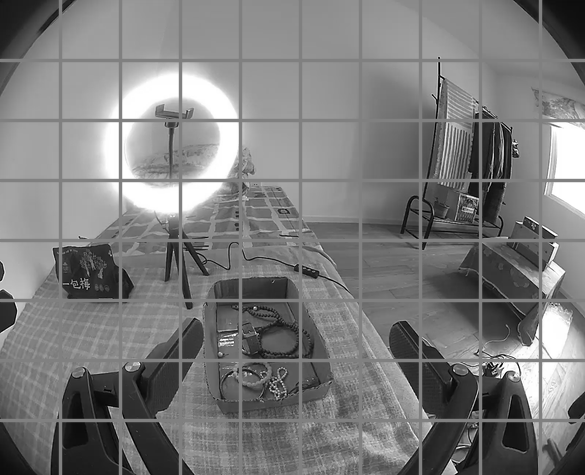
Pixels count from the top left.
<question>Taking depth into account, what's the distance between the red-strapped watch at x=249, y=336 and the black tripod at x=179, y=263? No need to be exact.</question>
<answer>24 centimetres</answer>
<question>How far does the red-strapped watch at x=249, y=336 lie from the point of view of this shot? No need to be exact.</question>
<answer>33 centimetres</answer>
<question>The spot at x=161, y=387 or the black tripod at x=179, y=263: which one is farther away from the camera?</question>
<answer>the black tripod at x=179, y=263</answer>
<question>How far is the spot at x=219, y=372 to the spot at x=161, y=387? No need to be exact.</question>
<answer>30 centimetres</answer>
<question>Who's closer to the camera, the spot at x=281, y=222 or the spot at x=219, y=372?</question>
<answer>the spot at x=219, y=372</answer>
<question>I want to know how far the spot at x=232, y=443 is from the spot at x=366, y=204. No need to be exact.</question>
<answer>200 centimetres</answer>
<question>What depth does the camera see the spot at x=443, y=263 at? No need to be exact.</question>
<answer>143 centimetres</answer>
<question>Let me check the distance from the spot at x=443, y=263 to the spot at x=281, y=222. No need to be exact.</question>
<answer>128 centimetres</answer>
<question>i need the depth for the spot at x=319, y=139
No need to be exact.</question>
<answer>159 centimetres</answer>
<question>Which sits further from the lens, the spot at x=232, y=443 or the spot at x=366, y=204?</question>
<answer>the spot at x=366, y=204</answer>
